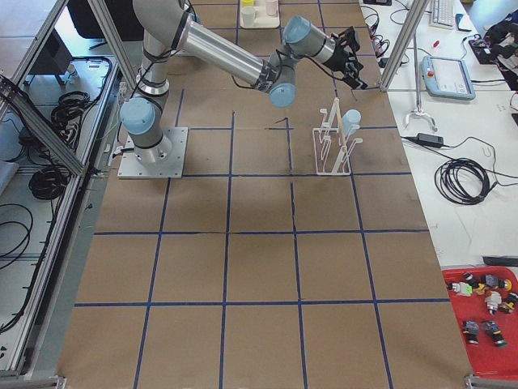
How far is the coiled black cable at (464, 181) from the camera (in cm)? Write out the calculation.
Real size ≈ 23.0 cm
Opposite edges: (435, 181), (494, 181)
Apparent size = 494 - 435 = 59 px
Focal length ≈ 300 px
Distance from the camera = focal length × real size / apparent size = 300 × 23.0 / 59 = 116.9 cm
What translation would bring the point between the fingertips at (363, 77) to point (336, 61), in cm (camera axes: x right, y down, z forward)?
-11.8, -1.2, -9.4
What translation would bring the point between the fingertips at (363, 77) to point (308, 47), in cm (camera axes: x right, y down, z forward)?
-21.0, -3.6, -13.8
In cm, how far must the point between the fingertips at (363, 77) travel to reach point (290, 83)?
31.7
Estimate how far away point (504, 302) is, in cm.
97.4
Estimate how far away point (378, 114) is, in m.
1.329
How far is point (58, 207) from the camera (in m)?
1.854
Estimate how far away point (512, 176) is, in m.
1.255
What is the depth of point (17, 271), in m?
1.653
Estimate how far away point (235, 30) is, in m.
1.647
